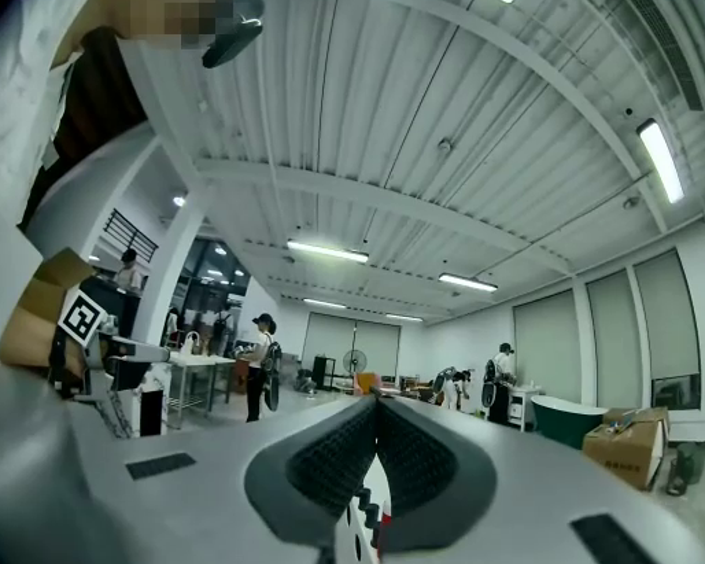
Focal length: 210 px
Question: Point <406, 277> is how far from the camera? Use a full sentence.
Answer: Along the camera's viewing axis, point <406, 277> is 405 cm out.

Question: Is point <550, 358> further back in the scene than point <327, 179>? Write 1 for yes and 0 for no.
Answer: 1

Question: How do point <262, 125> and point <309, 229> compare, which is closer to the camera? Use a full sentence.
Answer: Comparing point <262, 125> and point <309, 229>, the smaller distance from the camera belongs to point <262, 125>.

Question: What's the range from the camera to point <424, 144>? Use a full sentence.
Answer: The depth of point <424, 144> is 158 cm.

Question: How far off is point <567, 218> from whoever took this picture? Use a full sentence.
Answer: The camera's distance to point <567, 218> comes out to 173 cm.

